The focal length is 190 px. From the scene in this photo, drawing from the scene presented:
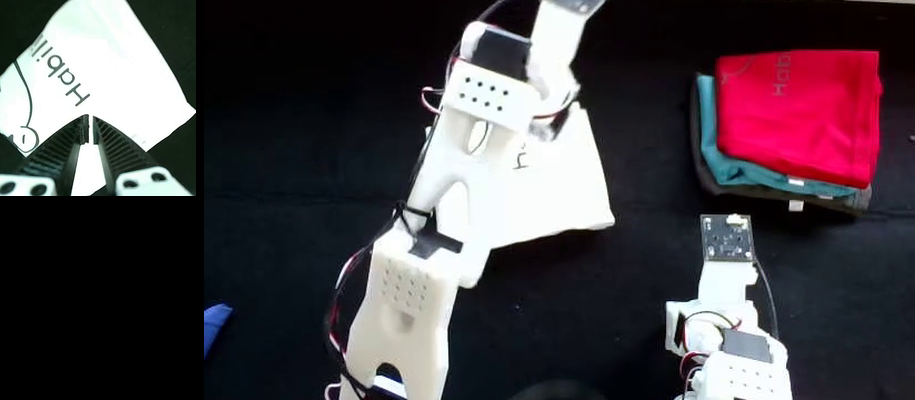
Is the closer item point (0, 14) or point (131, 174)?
point (131, 174)

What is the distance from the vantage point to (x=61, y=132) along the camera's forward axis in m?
0.114

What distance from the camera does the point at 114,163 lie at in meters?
0.089

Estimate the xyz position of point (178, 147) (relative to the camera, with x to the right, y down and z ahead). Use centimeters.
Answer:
(8.8, 5.4, 20.2)

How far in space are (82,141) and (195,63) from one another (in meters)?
0.135

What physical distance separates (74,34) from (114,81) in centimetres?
6.0

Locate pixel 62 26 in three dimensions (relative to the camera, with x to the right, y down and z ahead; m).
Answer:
(-0.034, -0.068, 0.177)

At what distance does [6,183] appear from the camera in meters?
0.074

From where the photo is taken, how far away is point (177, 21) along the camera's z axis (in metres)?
0.172

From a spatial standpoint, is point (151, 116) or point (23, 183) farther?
point (151, 116)

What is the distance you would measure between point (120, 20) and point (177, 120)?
117mm

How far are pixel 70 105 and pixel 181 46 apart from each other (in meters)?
0.125

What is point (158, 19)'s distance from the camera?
6.80 inches

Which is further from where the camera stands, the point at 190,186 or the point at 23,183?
the point at 190,186

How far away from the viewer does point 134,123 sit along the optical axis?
19.8 cm

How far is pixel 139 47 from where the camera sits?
0.589ft

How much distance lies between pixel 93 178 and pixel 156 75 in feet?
0.442

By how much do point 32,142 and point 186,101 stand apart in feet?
0.560

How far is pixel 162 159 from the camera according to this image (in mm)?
207

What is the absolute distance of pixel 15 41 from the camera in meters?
0.183

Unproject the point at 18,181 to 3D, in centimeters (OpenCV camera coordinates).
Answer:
(-3.1, 3.3, 7.4)
